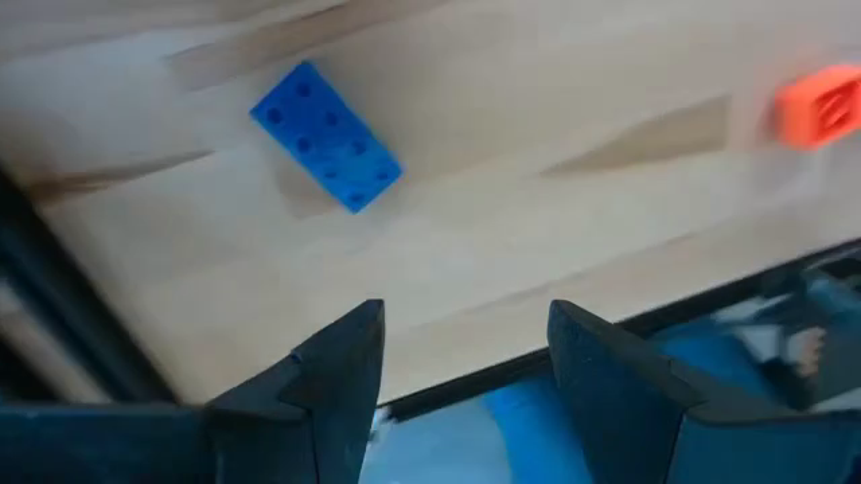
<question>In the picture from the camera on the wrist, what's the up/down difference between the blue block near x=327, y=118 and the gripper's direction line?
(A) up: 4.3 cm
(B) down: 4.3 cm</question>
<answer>(A)</answer>
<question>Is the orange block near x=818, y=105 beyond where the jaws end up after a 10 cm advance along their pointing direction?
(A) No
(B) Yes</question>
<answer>(B)</answer>
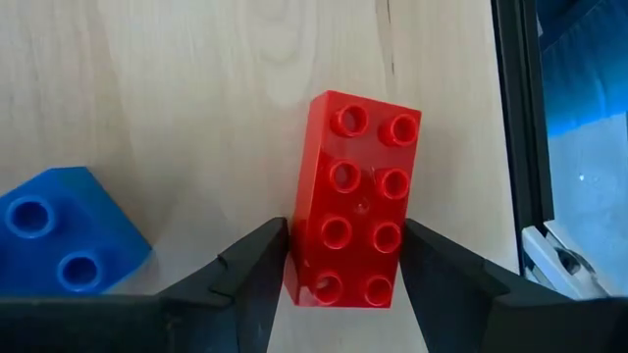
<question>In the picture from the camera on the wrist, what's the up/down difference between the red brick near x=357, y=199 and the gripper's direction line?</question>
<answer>up: 1.9 cm</answer>
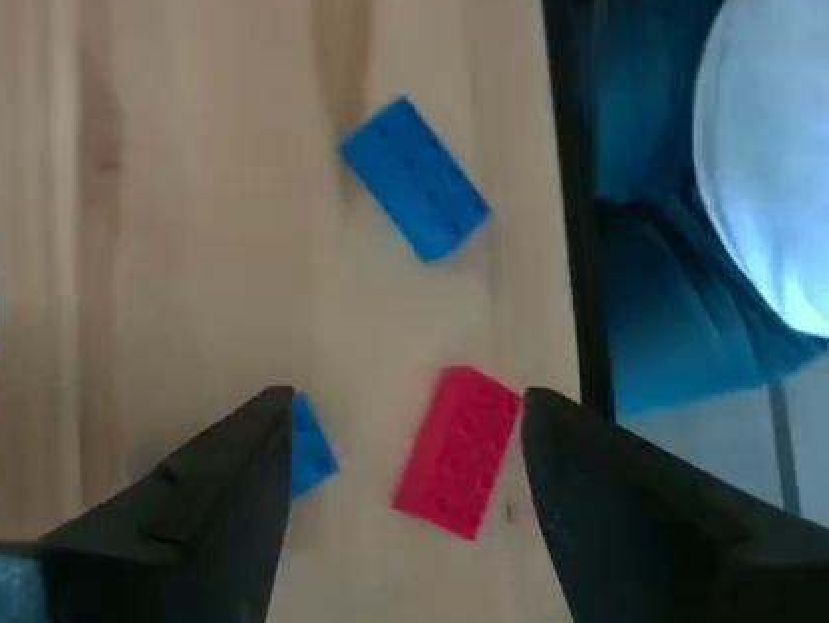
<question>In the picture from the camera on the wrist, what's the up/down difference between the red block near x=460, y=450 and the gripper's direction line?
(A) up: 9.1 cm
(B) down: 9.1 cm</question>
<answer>(B)</answer>
